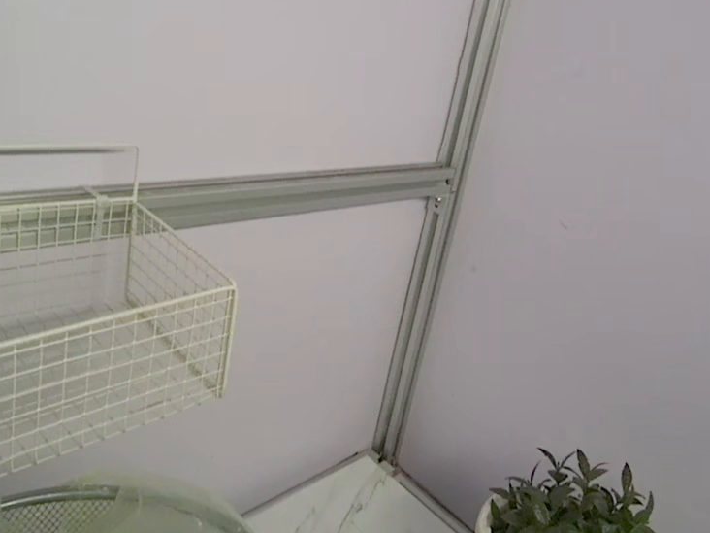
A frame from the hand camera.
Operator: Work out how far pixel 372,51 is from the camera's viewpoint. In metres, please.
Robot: 0.67
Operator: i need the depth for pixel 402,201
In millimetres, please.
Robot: 806
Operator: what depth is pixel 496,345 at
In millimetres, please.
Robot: 849
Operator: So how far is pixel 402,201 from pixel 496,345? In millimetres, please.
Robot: 214
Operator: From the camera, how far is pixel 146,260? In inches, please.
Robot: 22
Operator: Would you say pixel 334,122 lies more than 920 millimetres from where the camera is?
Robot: no
